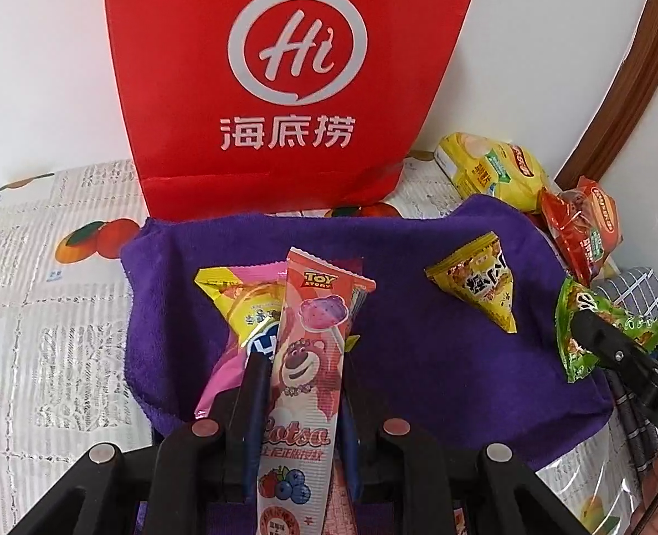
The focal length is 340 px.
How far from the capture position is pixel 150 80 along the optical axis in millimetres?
160

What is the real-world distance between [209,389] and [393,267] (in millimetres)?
172

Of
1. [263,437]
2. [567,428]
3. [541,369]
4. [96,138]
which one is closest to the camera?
[263,437]

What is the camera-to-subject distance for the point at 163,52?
0.487ft

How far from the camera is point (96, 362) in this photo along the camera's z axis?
7.16 inches

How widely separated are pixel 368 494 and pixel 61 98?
38.0cm

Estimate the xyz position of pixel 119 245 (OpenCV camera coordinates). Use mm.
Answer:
(-173, -20, 244)

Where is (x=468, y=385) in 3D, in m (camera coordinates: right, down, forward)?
(0.104, 0.085, 0.224)

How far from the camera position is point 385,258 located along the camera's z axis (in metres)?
0.272

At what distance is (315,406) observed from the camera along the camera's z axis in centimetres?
9.0

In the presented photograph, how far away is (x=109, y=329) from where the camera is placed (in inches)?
7.81

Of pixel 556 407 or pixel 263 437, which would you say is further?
pixel 556 407

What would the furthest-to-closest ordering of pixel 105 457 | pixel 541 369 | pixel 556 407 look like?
1. pixel 541 369
2. pixel 556 407
3. pixel 105 457

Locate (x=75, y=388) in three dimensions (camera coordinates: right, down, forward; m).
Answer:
(-0.164, 0.079, 0.166)

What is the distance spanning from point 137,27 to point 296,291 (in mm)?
167

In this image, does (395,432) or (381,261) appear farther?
(381,261)

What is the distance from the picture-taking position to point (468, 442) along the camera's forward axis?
197 millimetres

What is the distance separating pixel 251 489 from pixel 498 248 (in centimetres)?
22.8

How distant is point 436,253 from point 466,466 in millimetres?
229

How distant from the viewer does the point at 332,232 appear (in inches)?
9.94

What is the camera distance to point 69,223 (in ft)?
0.804

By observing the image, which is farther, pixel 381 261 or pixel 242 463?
pixel 381 261
